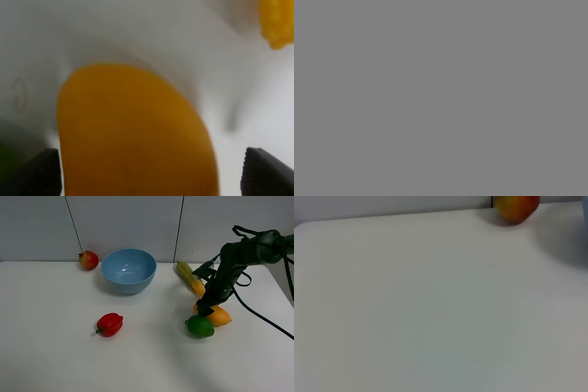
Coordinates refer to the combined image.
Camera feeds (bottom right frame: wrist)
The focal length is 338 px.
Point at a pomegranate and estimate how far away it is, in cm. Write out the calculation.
Location: (516, 206)
Edge pixels: (496, 210), (535, 210)
Size in pixels = 535 - 496 = 39 px
Actual size ≈ 6.3 cm
Distance from the camera = focal length × actual size / size in pixels = 338 × 6.3 / 39 = 54.6 cm
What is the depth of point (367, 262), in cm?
54.1
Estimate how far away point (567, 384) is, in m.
0.38
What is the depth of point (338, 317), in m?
0.47
